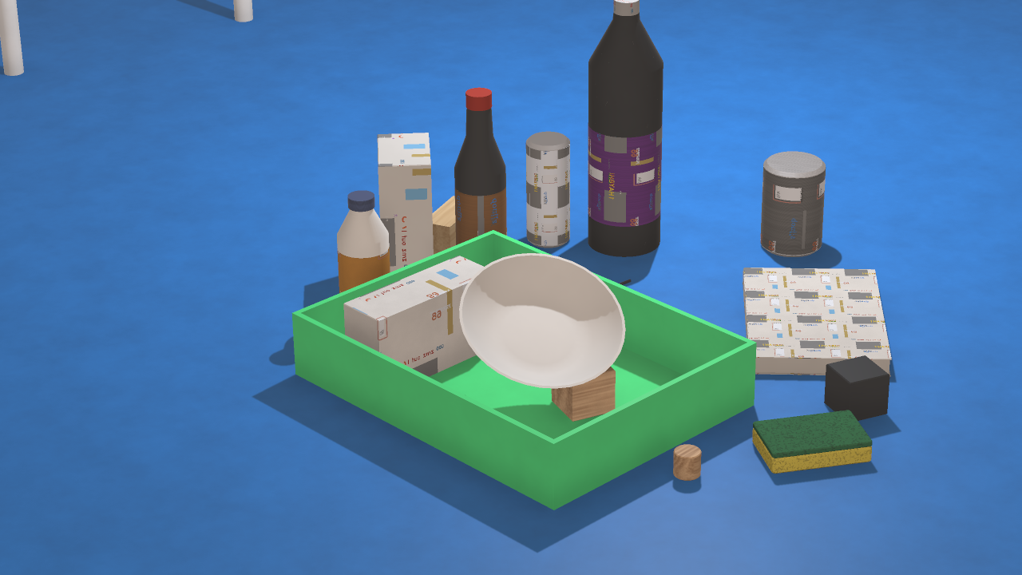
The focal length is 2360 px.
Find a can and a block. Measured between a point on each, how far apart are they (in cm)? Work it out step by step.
Can: at (793, 204), depth ≈ 279.6 cm
Block: at (857, 387), depth ≈ 245.2 cm
Gap across the image ≈ 20.5 cm
Depth gap = 279.6 − 245.2 = 34.4 cm
Straight-line distance = √(gap across the image² + depth gap²) = √(20.5² + 34.4²) = 40.0 cm
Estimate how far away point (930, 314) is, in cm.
269.2
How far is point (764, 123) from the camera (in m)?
3.212
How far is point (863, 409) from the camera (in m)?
2.467
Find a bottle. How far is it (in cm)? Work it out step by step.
Position in the image: (479, 173)
Edge pixels: (478, 88), (481, 234)
Size in the image = √((481 − 478)² + (234 − 88)²) = 146 px
True size ≈ 17.2 cm
Distance = focal length × true size / size in the image = 2360 × 17.2 / 146 = 278.0 cm
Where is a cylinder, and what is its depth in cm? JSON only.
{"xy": [687, 462], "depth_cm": 235.7}
